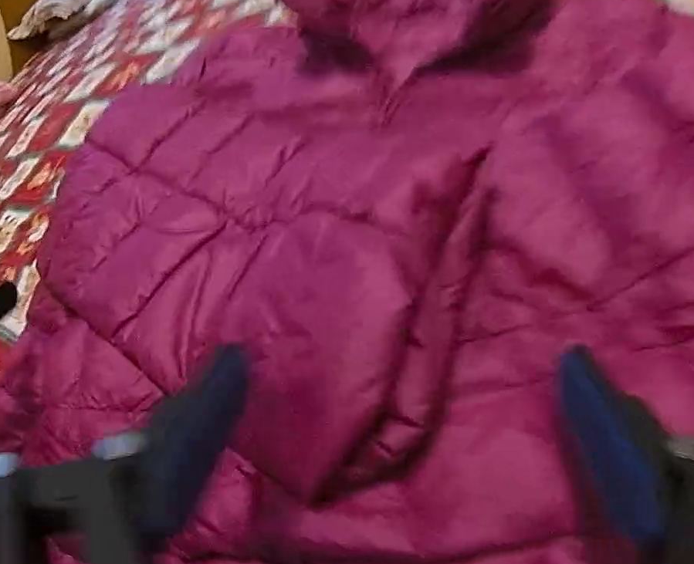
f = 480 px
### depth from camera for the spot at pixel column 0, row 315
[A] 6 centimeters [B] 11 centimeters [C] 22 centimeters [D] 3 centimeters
C

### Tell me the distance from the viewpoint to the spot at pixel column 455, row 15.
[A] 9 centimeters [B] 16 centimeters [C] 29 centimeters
C

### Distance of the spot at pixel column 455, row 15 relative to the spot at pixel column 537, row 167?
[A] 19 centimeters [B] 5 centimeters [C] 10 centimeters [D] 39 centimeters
A

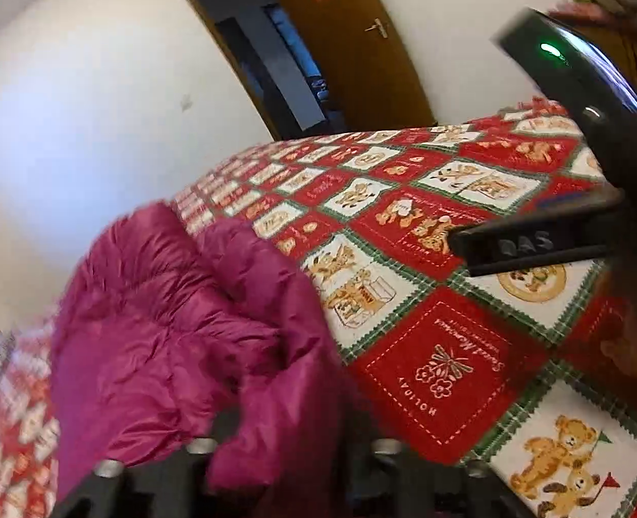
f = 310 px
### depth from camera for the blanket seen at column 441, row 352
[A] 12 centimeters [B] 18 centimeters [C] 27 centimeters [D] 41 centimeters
B

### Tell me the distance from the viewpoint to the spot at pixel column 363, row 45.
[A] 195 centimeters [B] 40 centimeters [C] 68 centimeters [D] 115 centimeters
A

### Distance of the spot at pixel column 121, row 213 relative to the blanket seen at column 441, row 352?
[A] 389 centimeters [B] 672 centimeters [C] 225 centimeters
C

